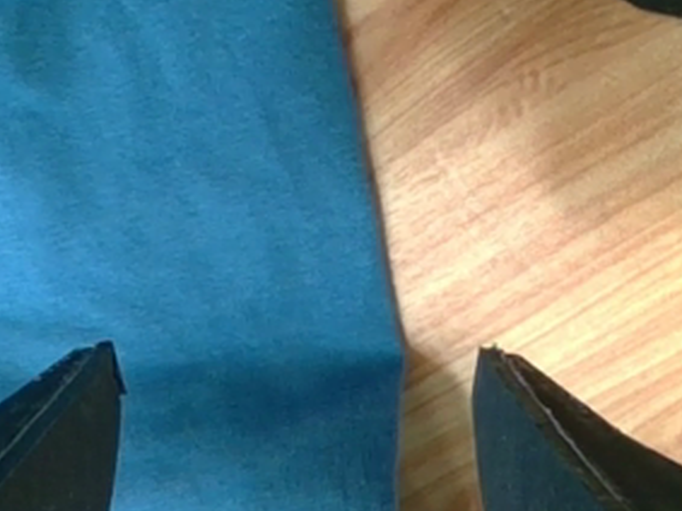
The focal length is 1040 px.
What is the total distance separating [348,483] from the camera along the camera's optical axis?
188 millimetres

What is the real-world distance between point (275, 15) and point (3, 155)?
0.204 feet

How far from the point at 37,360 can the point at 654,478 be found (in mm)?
153

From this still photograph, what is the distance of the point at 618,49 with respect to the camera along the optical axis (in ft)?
0.530

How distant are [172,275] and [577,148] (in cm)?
8.1

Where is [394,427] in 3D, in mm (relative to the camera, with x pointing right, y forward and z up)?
(10, 191, -32)

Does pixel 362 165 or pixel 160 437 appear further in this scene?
pixel 160 437

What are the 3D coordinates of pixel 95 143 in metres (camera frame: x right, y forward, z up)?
(-0.046, 0.191, 0.021)

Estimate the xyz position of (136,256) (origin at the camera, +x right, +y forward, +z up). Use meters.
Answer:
(-0.040, 0.202, 0.000)

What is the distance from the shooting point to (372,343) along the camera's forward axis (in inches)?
7.74

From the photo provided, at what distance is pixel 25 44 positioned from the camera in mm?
175

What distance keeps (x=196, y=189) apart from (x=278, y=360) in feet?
0.124

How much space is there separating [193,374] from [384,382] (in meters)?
0.040

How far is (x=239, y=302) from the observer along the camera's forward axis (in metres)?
0.200

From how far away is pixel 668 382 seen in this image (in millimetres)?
186

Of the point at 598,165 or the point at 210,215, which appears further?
the point at 210,215

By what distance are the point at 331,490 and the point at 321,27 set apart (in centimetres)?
8.2

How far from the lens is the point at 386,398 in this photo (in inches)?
7.65

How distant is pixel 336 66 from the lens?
0.172 meters

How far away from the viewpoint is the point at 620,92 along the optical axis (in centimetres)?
16.4
